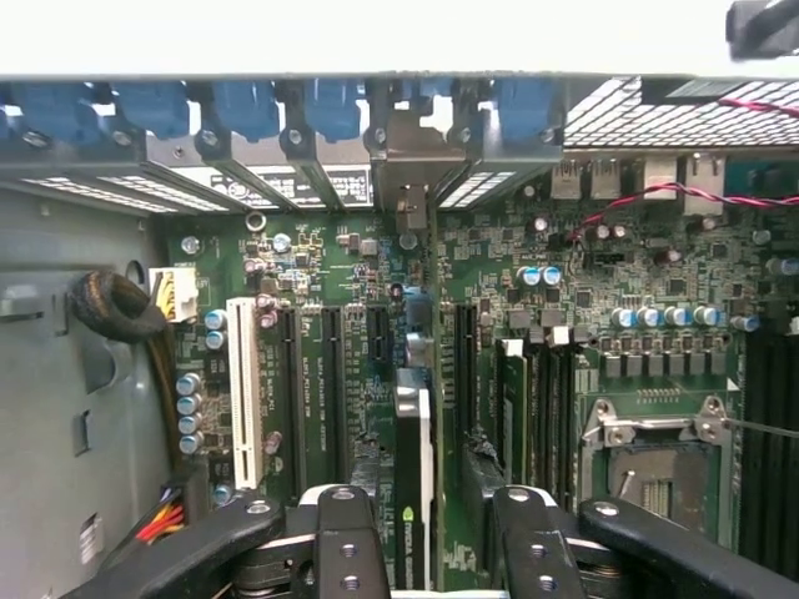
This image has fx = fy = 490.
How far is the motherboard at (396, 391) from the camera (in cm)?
23.4
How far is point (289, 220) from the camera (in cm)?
22.6
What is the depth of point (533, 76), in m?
0.081
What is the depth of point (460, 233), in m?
0.230
